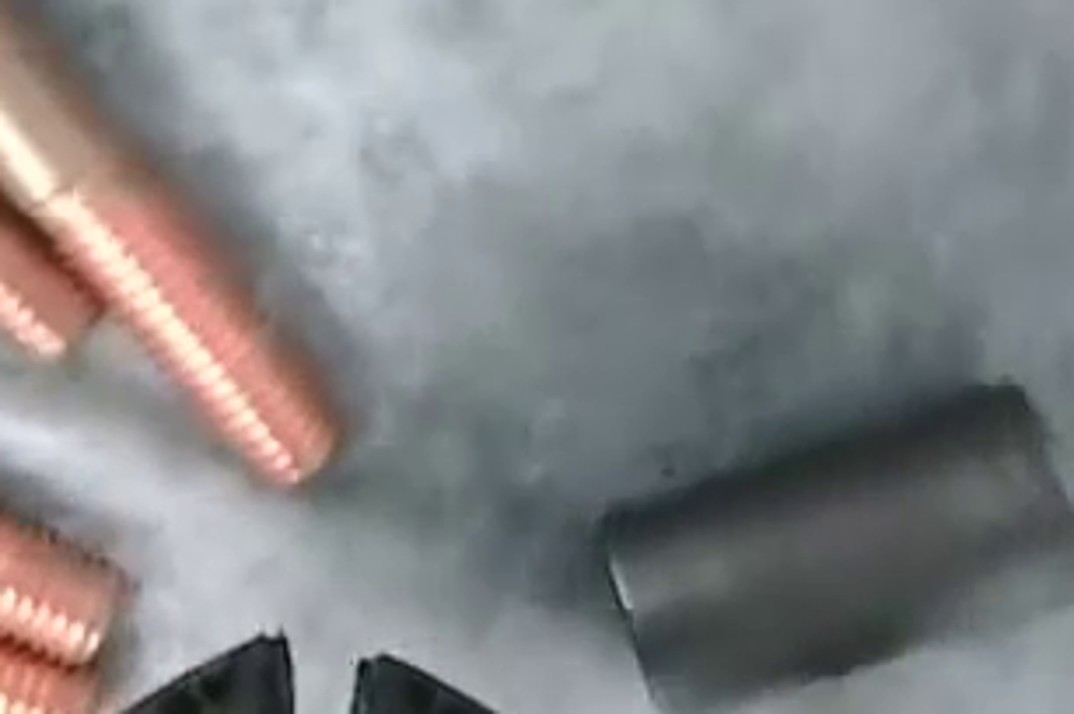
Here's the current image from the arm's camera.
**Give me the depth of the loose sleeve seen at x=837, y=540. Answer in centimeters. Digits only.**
12.6

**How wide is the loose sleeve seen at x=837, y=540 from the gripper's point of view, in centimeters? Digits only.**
1.9

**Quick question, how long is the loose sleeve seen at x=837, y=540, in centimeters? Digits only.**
3.5

